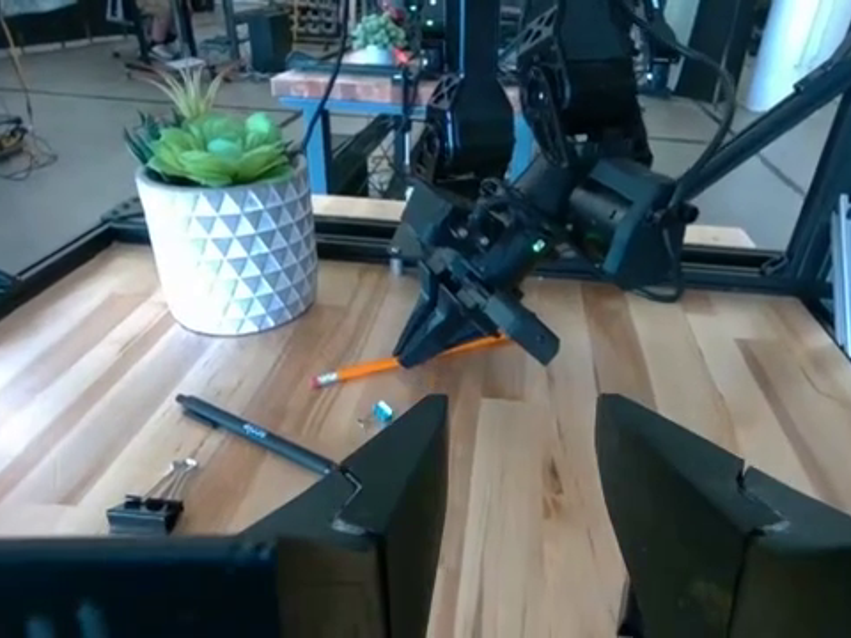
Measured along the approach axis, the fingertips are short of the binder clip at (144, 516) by 15.9 centimeters.
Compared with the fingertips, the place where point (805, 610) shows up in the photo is lower.
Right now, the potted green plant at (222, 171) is 38.3 centimeters from the gripper tips.
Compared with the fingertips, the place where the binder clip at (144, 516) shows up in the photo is lower.
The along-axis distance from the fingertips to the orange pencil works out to 30.8 centimeters.
